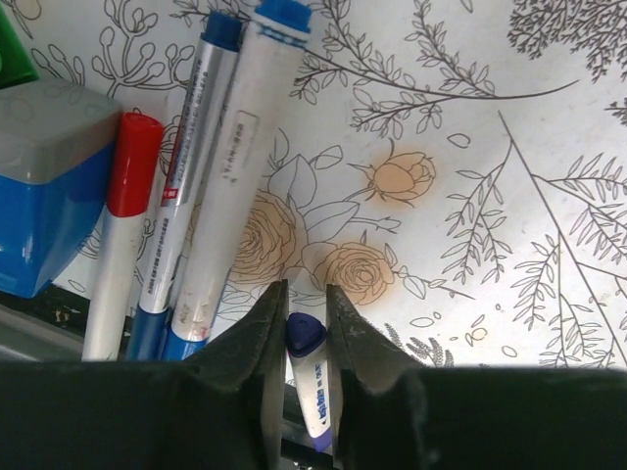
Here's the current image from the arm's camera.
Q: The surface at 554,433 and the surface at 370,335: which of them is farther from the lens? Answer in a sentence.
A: Given the surface at 554,433 and the surface at 370,335, the farther one from the lens is the surface at 370,335.
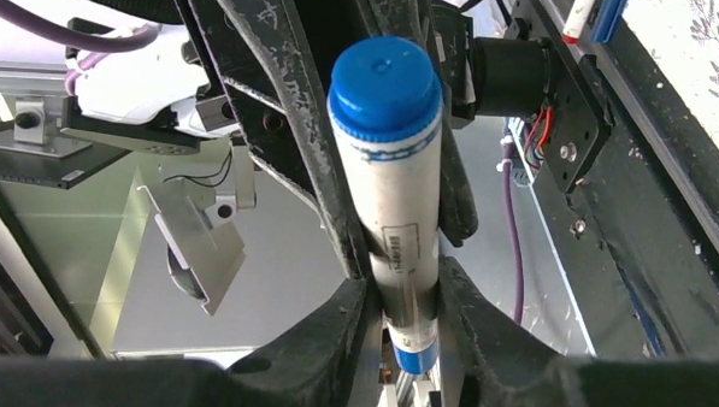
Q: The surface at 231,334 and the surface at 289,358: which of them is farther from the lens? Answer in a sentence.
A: Given the surface at 231,334 and the surface at 289,358, the farther one from the lens is the surface at 231,334.
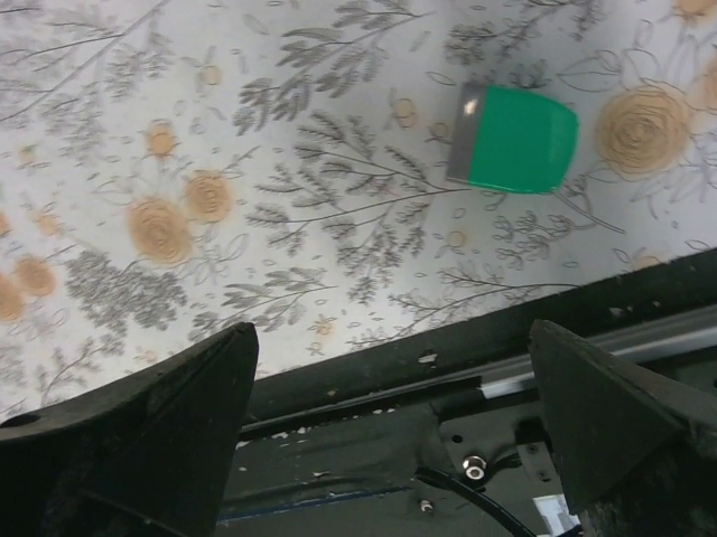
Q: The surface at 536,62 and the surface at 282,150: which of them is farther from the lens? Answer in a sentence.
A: Given the surface at 536,62 and the surface at 282,150, the farther one from the lens is the surface at 282,150.
